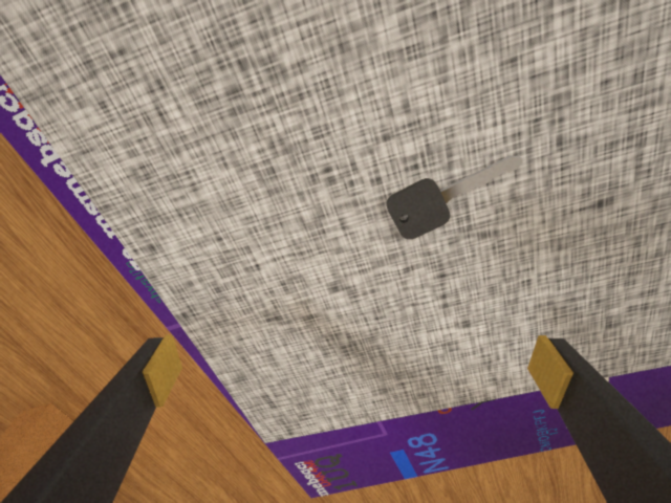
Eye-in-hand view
**Question:** Operator question: how far should I jog the arm left/right and up/down to center on the key seen at (434, 200)? Report lengths in mm. Digits only. Use signs: + is right and up.
**Answer:** (33, 29)

**Question:** Please say distance from gripper finger tip until pixel (308, 212). Report lengths in mm. Digits only.
**Answer:** 63

**Question:** Which sits nearest the claw tips: pixel (667, 131) or pixel (382, 454)?
**Answer:** pixel (667, 131)

**Question:** Teleop check — nudging the hand 42 mm forward, would it still be short of the key seen at (434, 200)?
**Answer:** yep

